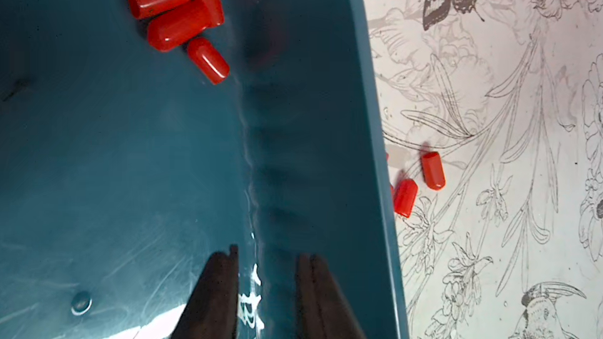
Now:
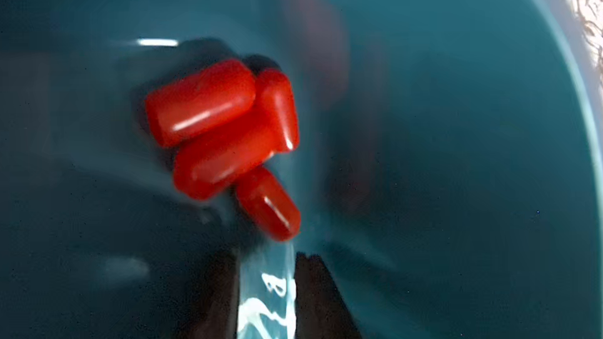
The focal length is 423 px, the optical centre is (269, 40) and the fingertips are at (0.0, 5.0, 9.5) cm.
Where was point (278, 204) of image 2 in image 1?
[212, 58]
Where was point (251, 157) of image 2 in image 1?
[191, 27]
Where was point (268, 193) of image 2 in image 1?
[206, 51]
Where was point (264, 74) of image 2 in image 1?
out of view
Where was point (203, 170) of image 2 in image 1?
[163, 32]
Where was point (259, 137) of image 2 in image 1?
[197, 16]
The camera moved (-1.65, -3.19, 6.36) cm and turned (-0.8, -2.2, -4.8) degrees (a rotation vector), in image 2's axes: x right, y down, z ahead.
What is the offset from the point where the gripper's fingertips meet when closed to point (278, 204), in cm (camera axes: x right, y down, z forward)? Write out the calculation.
In image 1: (212, 58)
Lens distortion: small
With the camera's turn undone = (212, 58) rotated by (0.8, 2.2, 4.8) degrees = (227, 48)
Disparity in y = 48 - 204 = -156 px
Pixels from centre = 48 - 40 = 8 px
Depth = (focal length × move down - pixels from centre × move ahead) / disparity = (423 × (-3.19) - 8 × 6.36) / (-156) = (-1349.37 - 50.88) / (-156) = -1400.25 / (-156) = 9.0 cm
Right of the camera ≈ 0.2 cm
Down from the camera ≈ 3.3 cm
Offset = (right, down, depth) - fingertips = (0.2, 3.3, 9.0) - (0.0, 5.0, 9.5) = (0.2, -1.7, -0.5) cm
Between the fingers? no
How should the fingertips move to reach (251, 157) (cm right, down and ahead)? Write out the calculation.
In image 1: (191, 27)
Lens distortion: small
With the camera's turn undone = (191, 27) rotated by (0.8, 2.2, 4.8) degrees = (209, 15)
Disparity in y = 15 - 157 = -142 px
Pixels from centre = 15 - 40 = -25 px
Depth = (focal length × move down - pixels from centre × move ahead) / disparity = (423 × (-3.19) - (-25) × 6.36) / (-142) = (-1349.37 - (-159)) / (-142) = -1190.37 / (-142) = 8.4 cm
Right of the camera = (x - centre x) × depth / focal length = (251 - 269) × 8.4 / 423 = -0.4 cm
Down from the camera = (y - centre y) × depth / focal length = (157 - 40) × 8.4 / 423 = 2.3 cm
Offset = (right, down, depth) - fingertips = (-0.4, 2.3, 8.4) - (0.0, 5.0, 9.5) = (-0.4, -2.7, -1.1) cm
Between the fingers? no
